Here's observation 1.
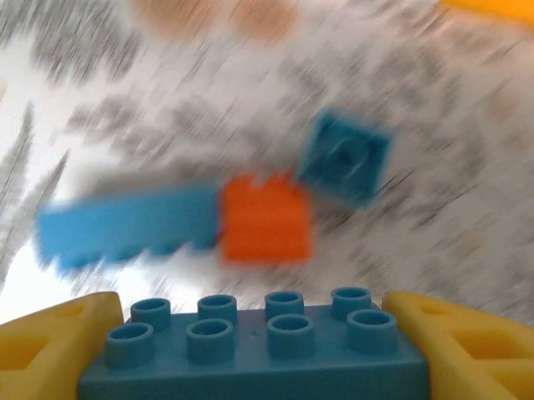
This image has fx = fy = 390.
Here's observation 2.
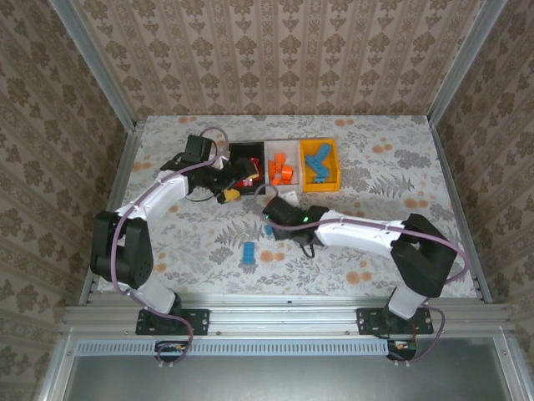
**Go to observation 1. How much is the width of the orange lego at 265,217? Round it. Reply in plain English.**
Measured across, the orange lego at 265,217 comes to 0.03 m.

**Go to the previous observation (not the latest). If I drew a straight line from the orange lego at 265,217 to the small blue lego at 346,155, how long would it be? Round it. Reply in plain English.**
The vector from the orange lego at 265,217 to the small blue lego at 346,155 has a length of 0.04 m.

